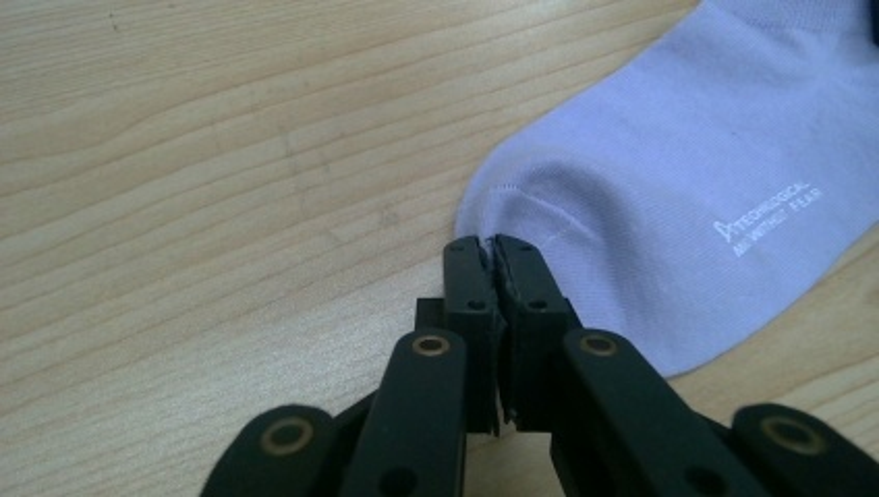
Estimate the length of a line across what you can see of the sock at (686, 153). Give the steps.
Physical span ~ 8.4 cm
Edges: (626, 66), (791, 302)
Span in pixels = sqrt((791 - 626)**2 + (302 - 66)**2) = 288 px
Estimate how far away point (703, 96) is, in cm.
14.1
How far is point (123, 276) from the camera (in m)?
0.114
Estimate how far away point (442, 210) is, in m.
0.125
